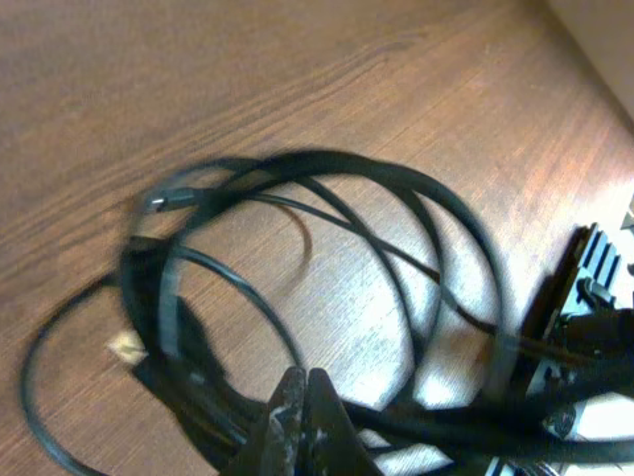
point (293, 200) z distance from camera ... 0.36 m
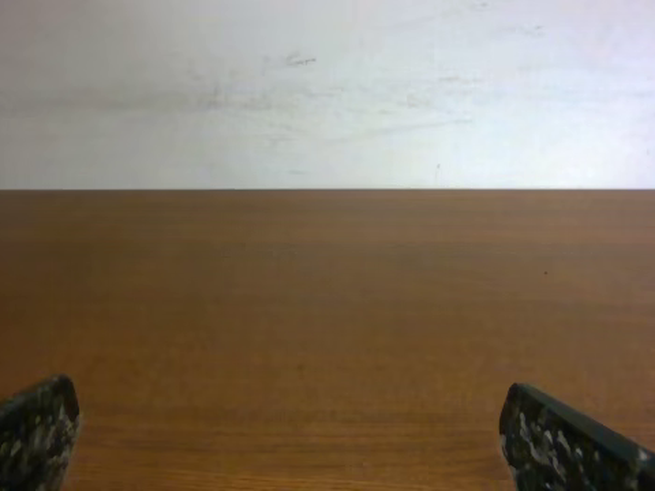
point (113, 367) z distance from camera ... 0.34 m
